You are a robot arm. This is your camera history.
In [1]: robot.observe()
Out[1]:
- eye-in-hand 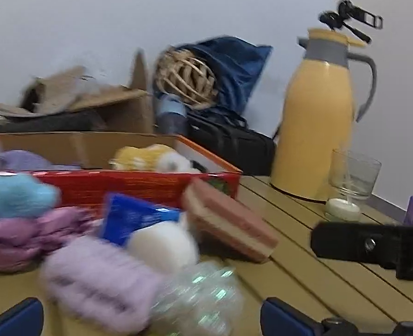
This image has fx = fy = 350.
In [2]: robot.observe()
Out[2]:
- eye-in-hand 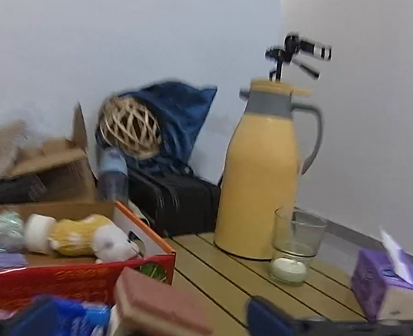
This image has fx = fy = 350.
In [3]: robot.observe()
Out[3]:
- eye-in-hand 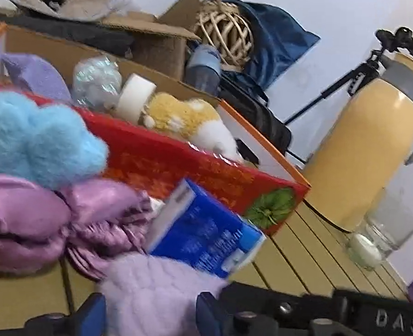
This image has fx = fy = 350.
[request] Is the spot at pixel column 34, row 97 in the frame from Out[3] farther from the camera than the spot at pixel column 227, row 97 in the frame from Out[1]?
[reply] no
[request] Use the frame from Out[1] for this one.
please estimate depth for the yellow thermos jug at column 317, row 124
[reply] approx. 58.0 cm
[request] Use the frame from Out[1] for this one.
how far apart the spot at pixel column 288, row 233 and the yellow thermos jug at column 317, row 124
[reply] approx. 22.2 cm
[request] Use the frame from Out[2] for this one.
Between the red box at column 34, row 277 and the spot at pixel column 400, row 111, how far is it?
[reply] approx. 223.8 cm
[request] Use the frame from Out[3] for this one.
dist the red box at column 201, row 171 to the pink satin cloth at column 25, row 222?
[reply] approx. 15.8 cm
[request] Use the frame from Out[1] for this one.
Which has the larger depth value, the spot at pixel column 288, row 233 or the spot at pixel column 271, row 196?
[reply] the spot at pixel column 271, row 196
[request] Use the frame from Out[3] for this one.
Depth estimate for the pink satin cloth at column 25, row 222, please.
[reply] approx. 14.2 cm
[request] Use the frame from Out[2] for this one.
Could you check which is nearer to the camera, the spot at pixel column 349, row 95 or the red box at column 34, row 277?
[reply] the red box at column 34, row 277
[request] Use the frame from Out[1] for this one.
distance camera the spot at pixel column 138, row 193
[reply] approx. 38.1 cm
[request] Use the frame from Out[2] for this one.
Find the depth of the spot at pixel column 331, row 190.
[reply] approx. 235.9 cm
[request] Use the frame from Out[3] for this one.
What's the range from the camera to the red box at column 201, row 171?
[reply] approx. 27.8 cm
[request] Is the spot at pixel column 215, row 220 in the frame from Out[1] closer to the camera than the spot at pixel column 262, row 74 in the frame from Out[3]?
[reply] yes
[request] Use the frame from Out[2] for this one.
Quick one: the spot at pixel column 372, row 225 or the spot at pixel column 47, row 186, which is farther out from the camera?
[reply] the spot at pixel column 372, row 225
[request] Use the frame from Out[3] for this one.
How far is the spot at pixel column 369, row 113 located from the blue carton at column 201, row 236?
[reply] approx. 41.5 cm
